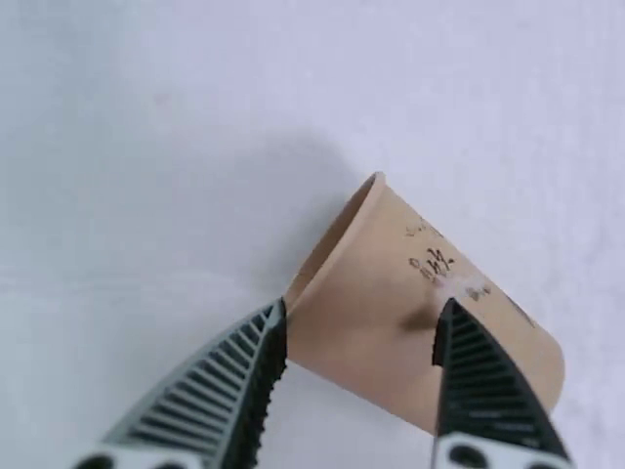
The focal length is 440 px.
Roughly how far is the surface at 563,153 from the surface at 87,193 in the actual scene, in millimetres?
About 212 mm, straight-line.
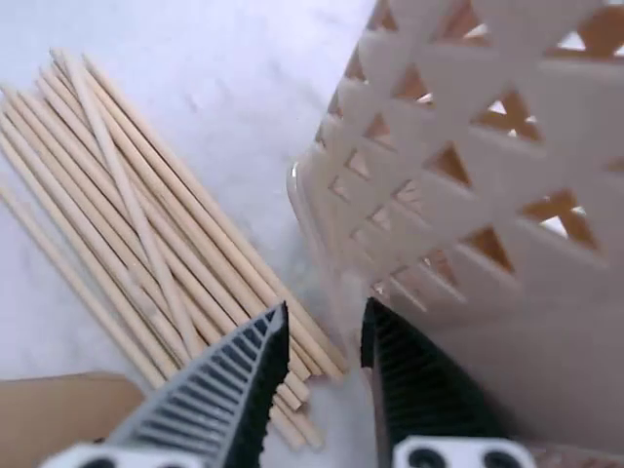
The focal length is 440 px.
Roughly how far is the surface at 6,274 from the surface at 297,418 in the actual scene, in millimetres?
About 154 mm, straight-line.
